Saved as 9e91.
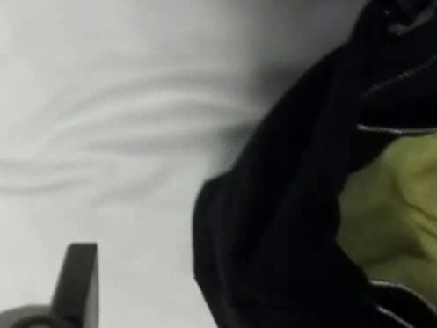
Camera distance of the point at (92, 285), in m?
0.135 metres.

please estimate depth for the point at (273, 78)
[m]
0.353 metres.

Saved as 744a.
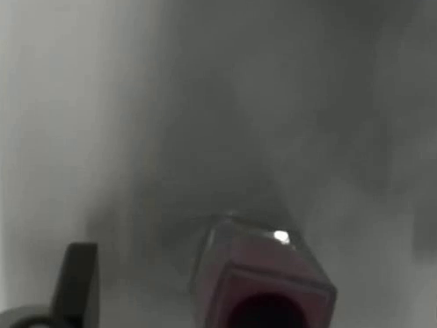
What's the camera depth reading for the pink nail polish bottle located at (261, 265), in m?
0.147 metres.

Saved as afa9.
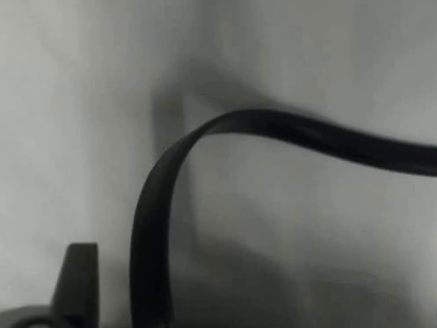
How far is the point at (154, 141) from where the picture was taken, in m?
0.311 metres.

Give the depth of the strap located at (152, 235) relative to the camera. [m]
0.229 metres.

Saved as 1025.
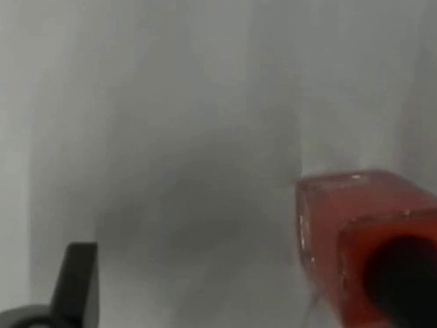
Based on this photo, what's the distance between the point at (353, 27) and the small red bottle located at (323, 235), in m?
0.059 metres.

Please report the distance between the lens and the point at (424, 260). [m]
0.129 metres.

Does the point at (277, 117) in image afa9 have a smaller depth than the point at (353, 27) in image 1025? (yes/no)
No.

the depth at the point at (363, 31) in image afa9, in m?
0.305 metres.

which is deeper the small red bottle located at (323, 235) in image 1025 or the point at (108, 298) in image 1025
The point at (108, 298) in image 1025.

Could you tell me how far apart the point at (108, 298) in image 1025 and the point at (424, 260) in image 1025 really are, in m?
0.091 metres.

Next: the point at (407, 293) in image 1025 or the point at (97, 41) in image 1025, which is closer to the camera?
The point at (407, 293) in image 1025.

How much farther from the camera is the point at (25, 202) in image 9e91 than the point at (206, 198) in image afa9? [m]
0.065 metres.

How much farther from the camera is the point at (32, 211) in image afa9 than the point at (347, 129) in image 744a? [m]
0.133 metres.

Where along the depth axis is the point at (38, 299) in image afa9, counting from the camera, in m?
0.327 metres.

